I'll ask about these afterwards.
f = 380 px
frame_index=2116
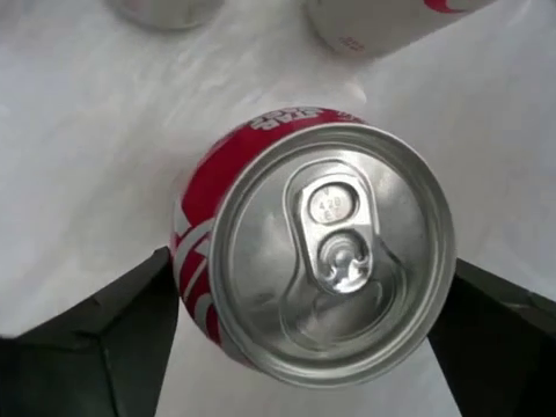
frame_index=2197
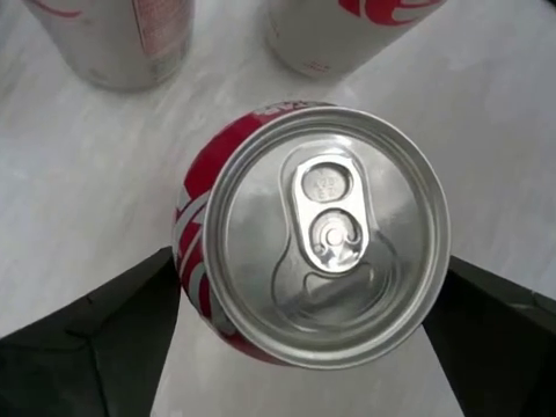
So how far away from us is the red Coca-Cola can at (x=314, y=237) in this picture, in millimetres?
79
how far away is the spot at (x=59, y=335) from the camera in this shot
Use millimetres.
60
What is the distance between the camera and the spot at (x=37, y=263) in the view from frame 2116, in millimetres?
171
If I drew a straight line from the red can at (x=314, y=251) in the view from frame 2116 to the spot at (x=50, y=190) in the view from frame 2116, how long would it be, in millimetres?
147
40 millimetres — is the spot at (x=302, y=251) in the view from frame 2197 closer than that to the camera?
No
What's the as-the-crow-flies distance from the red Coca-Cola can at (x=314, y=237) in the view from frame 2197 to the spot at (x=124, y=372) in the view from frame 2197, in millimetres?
46
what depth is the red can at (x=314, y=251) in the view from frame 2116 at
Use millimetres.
77
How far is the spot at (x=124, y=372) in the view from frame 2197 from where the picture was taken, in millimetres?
72
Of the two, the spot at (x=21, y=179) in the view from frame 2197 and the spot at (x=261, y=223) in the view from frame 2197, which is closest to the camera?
spot at (x=261, y=223) in the view from frame 2197
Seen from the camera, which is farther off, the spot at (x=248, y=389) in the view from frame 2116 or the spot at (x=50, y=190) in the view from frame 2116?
spot at (x=248, y=389) in the view from frame 2116
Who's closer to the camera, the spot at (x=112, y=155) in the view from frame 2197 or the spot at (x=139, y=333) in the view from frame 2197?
spot at (x=139, y=333) in the view from frame 2197
